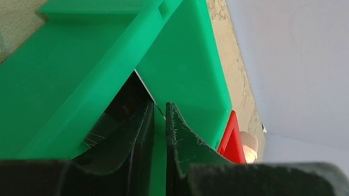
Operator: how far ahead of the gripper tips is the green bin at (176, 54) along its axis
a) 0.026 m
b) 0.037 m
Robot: a
